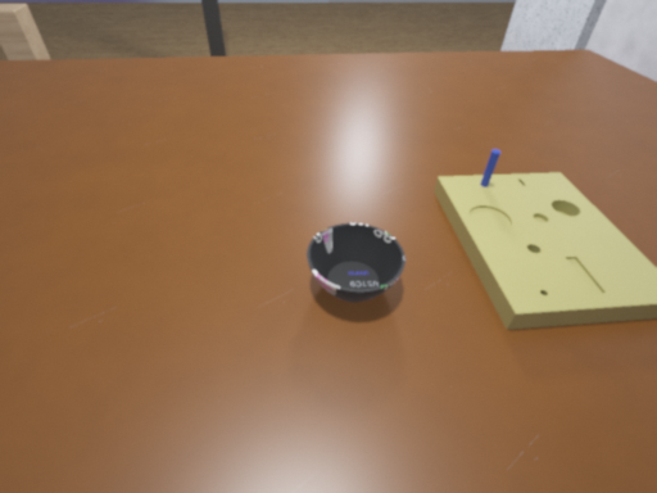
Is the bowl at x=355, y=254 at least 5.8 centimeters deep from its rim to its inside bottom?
No.
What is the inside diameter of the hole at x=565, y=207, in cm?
About 3.1 centimeters.
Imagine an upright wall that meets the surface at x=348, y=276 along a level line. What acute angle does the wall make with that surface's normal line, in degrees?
About 0 deg.
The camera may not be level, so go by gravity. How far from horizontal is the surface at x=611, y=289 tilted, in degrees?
About 0 deg.
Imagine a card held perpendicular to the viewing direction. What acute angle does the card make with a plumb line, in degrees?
About 43 deg.
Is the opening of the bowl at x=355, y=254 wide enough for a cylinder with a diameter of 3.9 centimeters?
Yes.
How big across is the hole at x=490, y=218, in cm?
About 4.5 centimeters.
